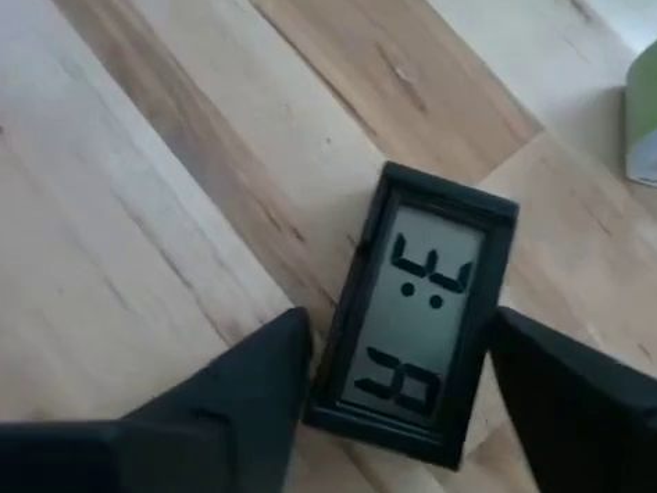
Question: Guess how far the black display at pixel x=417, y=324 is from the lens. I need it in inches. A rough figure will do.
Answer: about 4in

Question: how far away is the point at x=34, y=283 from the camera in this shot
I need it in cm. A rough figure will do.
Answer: about 10cm

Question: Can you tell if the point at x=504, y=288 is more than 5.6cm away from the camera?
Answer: yes

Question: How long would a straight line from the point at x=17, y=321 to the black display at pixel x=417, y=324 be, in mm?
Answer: about 84mm

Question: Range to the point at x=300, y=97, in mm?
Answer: about 113mm

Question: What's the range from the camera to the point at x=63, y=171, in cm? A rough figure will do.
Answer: about 11cm

